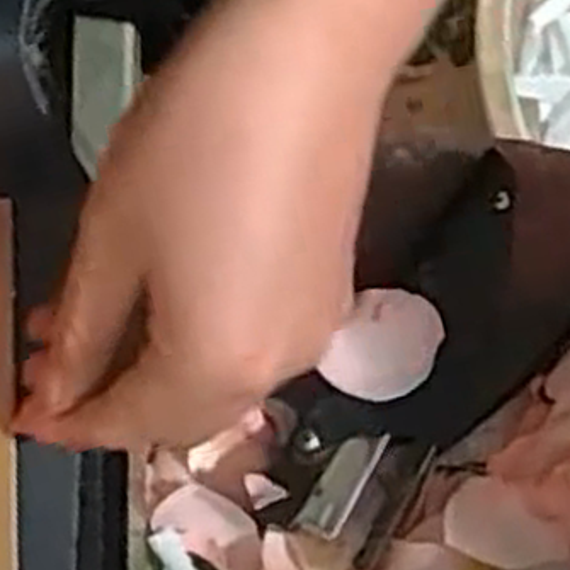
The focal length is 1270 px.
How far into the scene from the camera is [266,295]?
305 millimetres

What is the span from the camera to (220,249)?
300 millimetres

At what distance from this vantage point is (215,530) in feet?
1.484

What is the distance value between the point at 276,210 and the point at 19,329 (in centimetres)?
10.6

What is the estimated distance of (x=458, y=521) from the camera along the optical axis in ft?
1.403

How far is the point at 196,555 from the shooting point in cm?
45.2

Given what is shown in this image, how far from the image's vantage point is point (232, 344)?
306 millimetres

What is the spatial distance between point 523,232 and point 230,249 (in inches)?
7.73

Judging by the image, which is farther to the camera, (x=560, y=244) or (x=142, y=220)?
(x=560, y=244)

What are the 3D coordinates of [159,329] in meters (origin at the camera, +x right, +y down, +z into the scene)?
(-0.030, 0.011, 0.311)

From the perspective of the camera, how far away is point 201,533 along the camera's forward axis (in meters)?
0.452

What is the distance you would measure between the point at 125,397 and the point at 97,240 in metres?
0.040

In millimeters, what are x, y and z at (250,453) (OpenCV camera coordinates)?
(-12, 60, 459)

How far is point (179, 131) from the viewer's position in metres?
0.301

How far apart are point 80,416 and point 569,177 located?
23.4 cm

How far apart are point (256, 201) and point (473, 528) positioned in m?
0.177

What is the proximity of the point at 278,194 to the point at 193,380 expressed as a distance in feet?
0.161

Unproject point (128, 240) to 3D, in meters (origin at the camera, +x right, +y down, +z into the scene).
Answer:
(-0.038, -0.011, 0.312)

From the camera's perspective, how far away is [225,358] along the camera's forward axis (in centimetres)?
30.7
